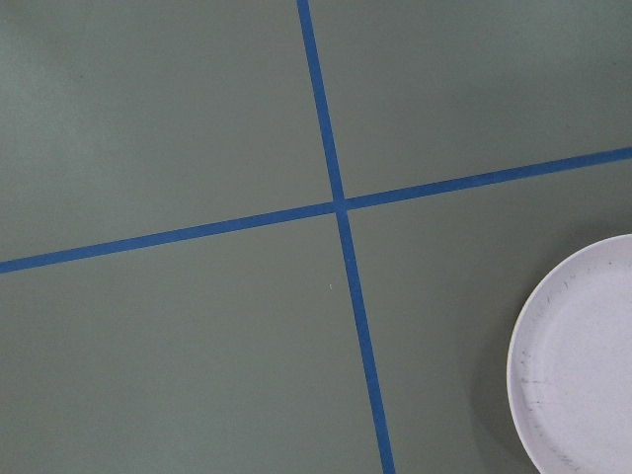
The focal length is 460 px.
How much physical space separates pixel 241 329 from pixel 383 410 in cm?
13.7

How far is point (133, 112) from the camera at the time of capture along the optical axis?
1.335 ft

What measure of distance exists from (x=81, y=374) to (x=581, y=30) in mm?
526

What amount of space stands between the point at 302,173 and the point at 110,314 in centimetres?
20.7

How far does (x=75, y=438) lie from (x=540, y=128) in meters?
0.480

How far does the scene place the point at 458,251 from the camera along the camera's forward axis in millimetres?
390

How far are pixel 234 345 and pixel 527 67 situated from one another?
348 millimetres

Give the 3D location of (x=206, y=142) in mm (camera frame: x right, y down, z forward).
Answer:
(-96, -85, 403)

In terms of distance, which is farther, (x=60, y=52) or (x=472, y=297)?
(x=60, y=52)

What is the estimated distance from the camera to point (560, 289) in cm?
37.7

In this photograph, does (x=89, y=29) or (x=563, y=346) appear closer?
(x=563, y=346)

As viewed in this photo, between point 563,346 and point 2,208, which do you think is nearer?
point 563,346

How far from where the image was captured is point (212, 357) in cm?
39.2

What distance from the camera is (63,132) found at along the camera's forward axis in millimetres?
408

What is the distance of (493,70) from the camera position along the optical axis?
39.8 cm

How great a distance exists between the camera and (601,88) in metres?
0.394

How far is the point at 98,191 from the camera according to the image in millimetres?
404

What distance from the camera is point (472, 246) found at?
1.281 ft

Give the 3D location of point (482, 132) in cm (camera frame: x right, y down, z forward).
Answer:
(14.3, -9.2, 39.5)

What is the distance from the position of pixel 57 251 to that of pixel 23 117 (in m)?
0.126

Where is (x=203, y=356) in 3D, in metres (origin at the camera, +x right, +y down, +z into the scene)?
(-0.096, 0.100, 0.392)
